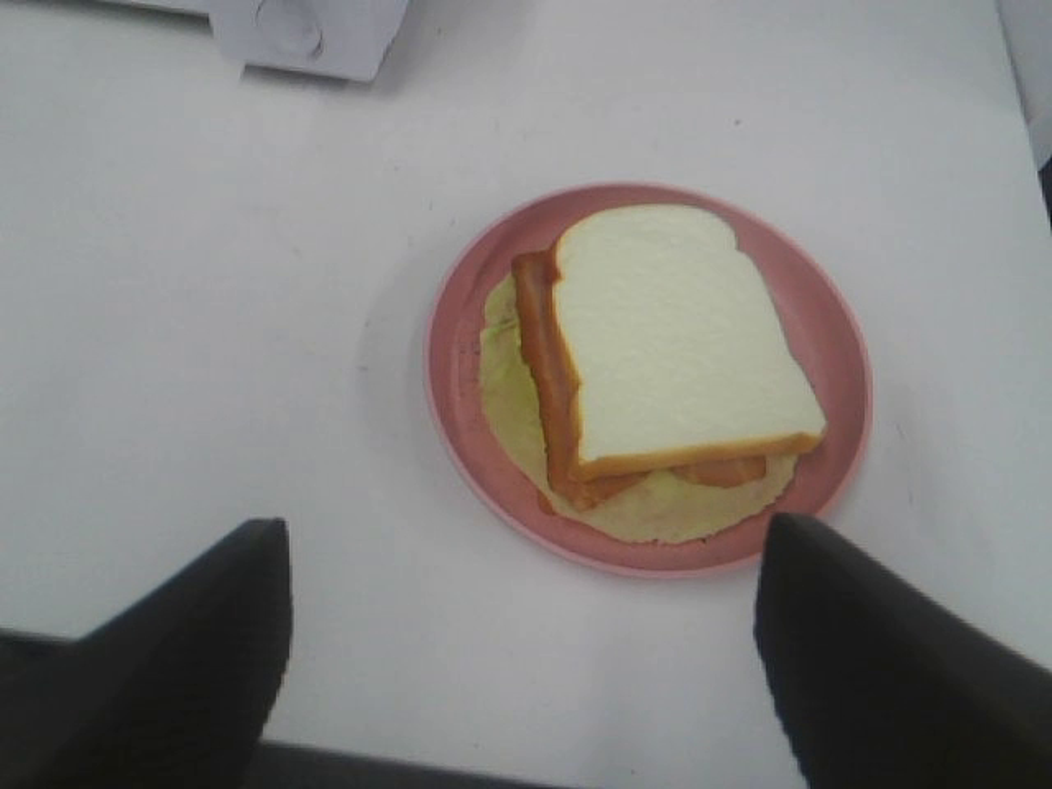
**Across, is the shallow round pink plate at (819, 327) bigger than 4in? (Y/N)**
Y.

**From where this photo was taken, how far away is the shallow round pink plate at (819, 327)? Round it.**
Approximately 40cm.

